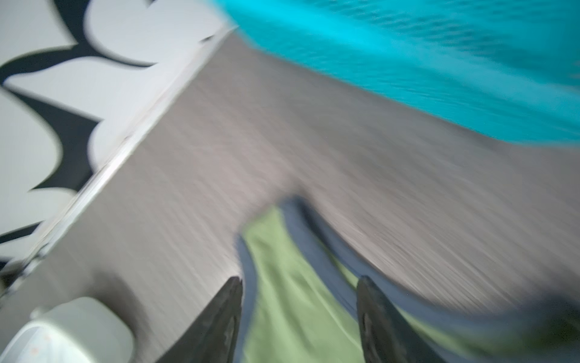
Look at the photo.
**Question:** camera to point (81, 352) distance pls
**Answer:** Relative to the camera, point (81, 352) sits at a depth of 0.177 meters.

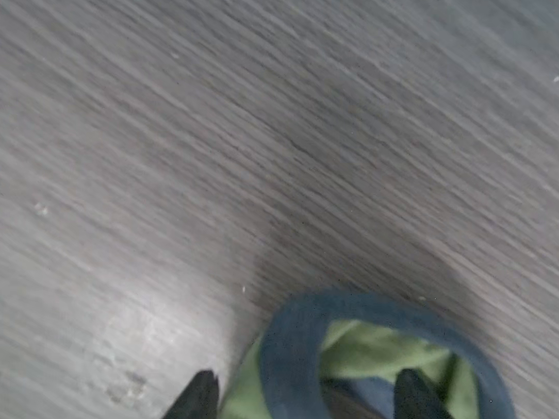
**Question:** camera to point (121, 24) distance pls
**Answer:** Relative to the camera, point (121, 24) sits at a depth of 0.111 meters.

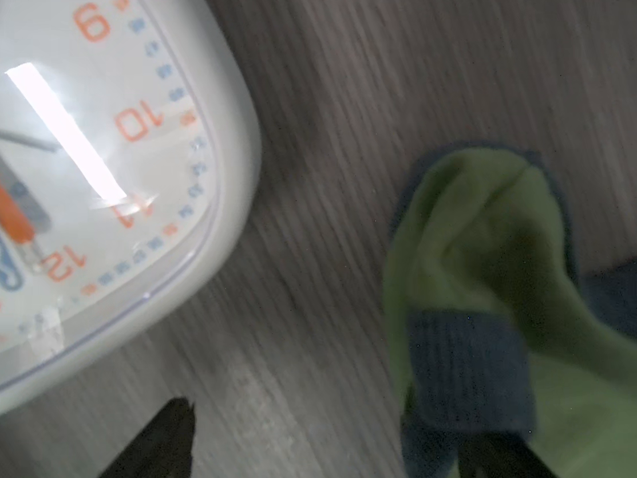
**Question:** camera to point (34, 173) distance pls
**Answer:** Relative to the camera, point (34, 173) sits at a depth of 0.066 meters.

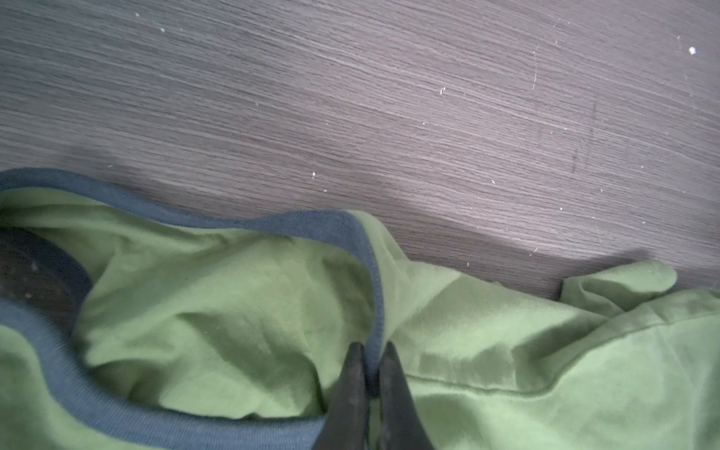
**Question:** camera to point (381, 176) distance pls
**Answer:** Relative to the camera, point (381, 176) sits at a depth of 0.177 meters.

